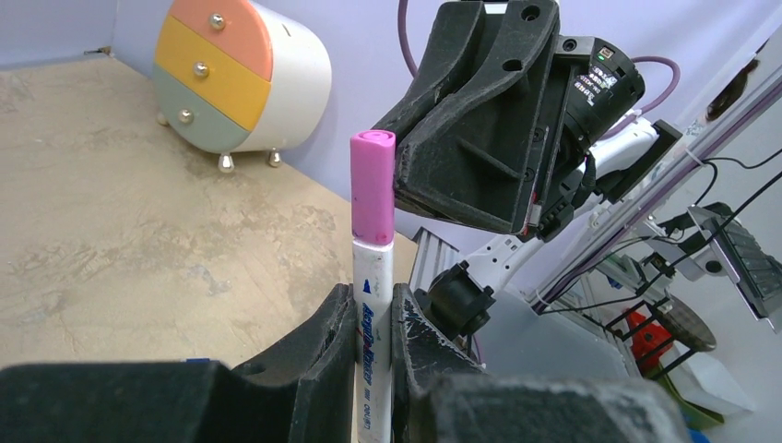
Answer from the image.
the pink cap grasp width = 1.1cm.
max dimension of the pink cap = 3.1cm.
